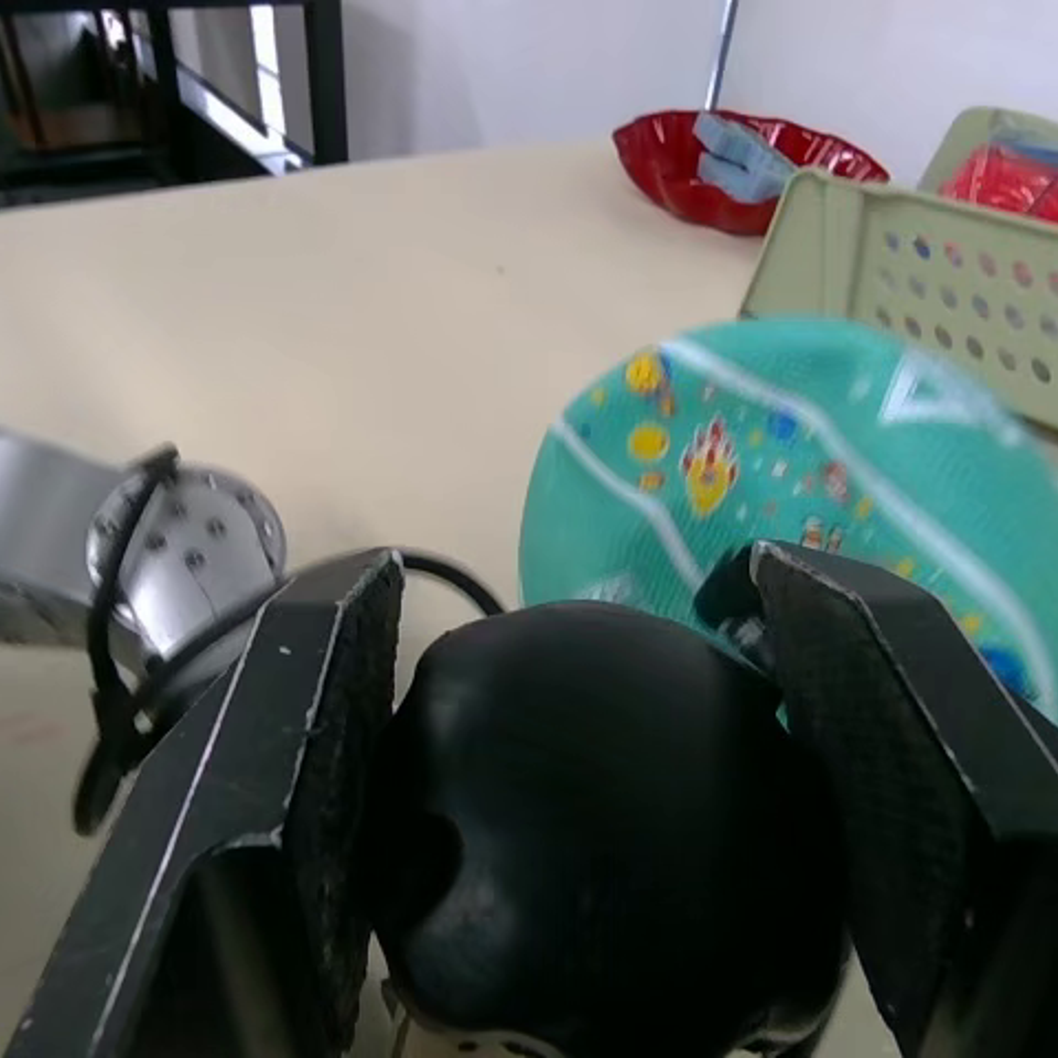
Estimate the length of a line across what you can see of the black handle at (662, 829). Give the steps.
True size ≈ 4.1 cm
Edges: (369, 829), (836, 829)
Size in the image = 836 − 369 = 467 px
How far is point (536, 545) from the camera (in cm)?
28.2
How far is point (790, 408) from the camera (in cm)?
25.3
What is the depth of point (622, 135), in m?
0.759
